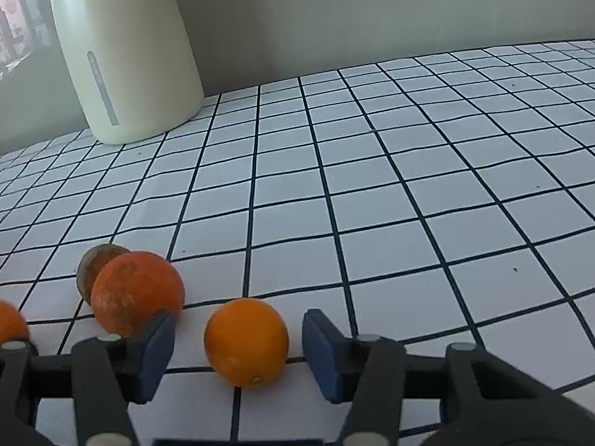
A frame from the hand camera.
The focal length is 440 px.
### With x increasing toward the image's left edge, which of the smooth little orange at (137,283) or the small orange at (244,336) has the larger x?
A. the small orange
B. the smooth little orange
B. the smooth little orange

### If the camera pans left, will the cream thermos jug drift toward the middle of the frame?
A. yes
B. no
A. yes

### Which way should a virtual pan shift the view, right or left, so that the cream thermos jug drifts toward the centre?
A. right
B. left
B. left

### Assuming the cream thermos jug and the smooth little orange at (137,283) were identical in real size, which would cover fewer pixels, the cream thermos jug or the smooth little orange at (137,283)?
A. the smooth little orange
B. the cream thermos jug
B. the cream thermos jug

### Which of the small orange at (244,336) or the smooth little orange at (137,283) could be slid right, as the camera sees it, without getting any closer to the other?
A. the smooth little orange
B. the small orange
B. the small orange

